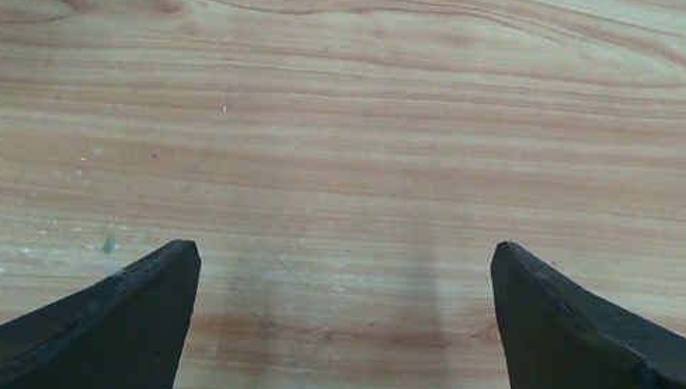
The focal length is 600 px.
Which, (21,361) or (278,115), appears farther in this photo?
(278,115)

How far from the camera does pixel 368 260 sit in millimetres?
193

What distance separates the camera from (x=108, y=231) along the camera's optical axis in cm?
18.2

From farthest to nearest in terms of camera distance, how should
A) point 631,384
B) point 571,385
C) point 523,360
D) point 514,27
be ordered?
point 514,27
point 523,360
point 571,385
point 631,384

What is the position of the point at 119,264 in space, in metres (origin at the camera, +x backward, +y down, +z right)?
(-0.180, 0.020, -0.065)

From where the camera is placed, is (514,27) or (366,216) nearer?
(366,216)

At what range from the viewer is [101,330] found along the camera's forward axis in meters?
0.099

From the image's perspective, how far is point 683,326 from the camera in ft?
0.669

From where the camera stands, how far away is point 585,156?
0.220 m

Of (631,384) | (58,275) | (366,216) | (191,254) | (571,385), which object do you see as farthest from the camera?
(366,216)

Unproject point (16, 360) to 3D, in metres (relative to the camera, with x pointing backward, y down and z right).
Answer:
(-0.079, 0.021, -0.042)

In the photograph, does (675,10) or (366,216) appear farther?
(675,10)

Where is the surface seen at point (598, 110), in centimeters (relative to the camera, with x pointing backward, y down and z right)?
(-22.7, -3.2, 9.9)

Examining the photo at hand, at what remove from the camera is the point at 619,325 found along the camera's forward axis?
0.299 feet

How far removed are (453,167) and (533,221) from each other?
3.3cm

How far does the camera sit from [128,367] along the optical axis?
0.109 metres

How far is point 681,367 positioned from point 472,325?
120 millimetres

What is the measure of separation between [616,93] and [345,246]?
5.00 inches

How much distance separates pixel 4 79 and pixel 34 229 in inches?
2.02

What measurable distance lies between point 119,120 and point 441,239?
0.111 meters

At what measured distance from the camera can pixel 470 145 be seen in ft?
0.698

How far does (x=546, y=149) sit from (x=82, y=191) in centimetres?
15.7

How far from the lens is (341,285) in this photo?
0.618ft
